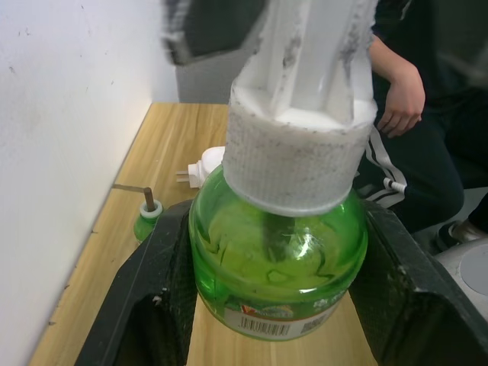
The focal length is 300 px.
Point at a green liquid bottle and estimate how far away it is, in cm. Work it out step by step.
Position in the image: (273, 274)
Edge pixels: (191, 243), (355, 275)
Apparent size = sqrt((355 - 191)**2 + (275 - 243)**2) = 167 px
Actual size ~ 3.7 cm
Distance from the camera = focal length * actual size / apparent size = 300 * 3.7 / 167 = 6.6 cm
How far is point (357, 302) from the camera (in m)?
0.077
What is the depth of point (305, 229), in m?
0.060
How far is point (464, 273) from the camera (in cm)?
31.6
